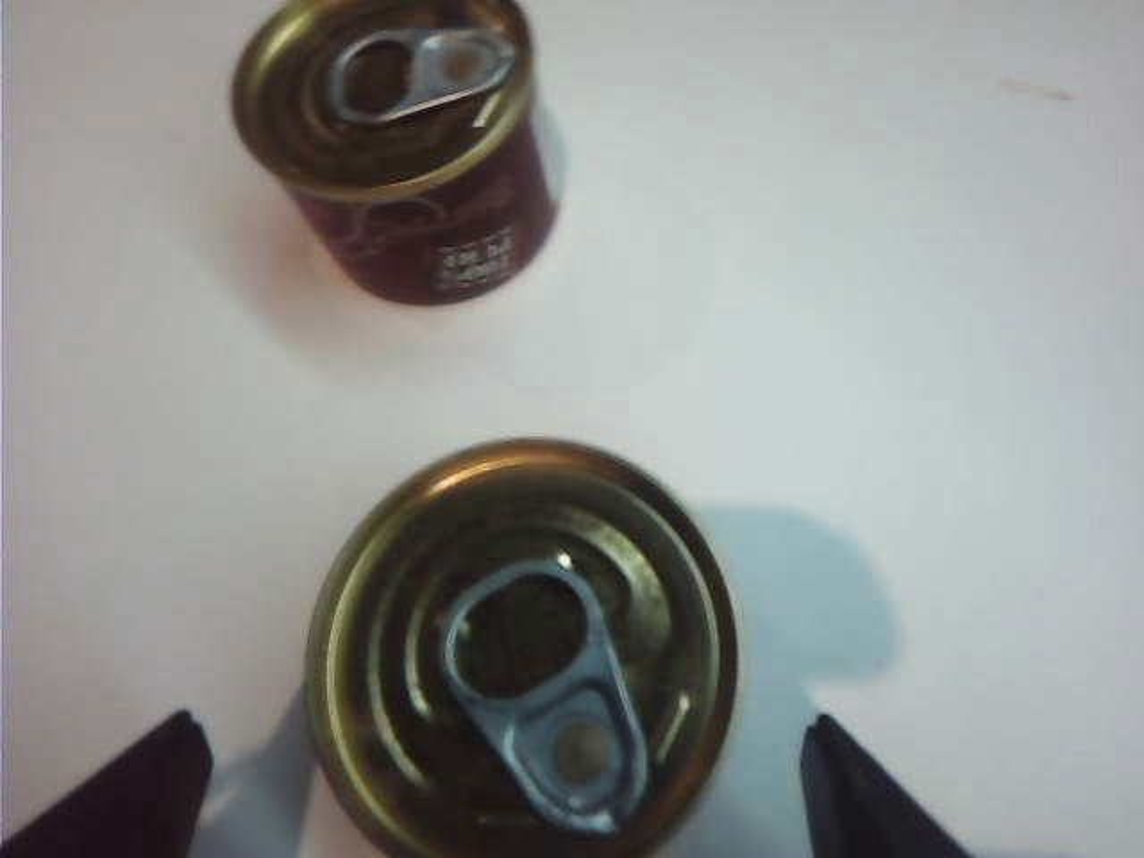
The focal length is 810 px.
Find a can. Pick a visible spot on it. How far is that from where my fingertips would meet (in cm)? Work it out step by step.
Where the fingertips would meet: pixel (506, 742), depth: about 9.6 cm
Can: pixel (438, 769), depth: about 9.9 cm
Ahead = object depth - fingertip depth = 9.9 - 9.6 = 0.3 cm
Right of the fingertips: about -0.8 cm
Down from the fingertips: about 0.4 cm
Straight-line distance = sqrt(ahead^2 + right^2 + down^2) = sqrt(0.3^2 + (-0.8)^2 + 0.4^2) = 0.9 cm
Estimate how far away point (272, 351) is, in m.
0.169
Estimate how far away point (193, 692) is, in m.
0.143
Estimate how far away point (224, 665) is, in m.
0.144
